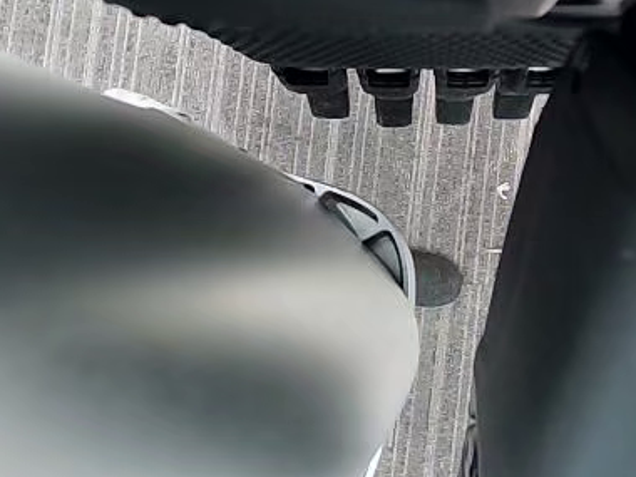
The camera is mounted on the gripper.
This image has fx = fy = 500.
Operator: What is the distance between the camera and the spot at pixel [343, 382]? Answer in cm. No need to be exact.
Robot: 8 cm.
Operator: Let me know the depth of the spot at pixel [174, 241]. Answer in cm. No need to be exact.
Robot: 7 cm.
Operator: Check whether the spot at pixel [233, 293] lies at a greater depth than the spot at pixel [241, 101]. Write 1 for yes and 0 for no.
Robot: 0
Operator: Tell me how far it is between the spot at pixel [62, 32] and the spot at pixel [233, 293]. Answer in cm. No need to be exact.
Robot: 65 cm.
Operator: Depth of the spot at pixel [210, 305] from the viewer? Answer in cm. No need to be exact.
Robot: 7 cm.
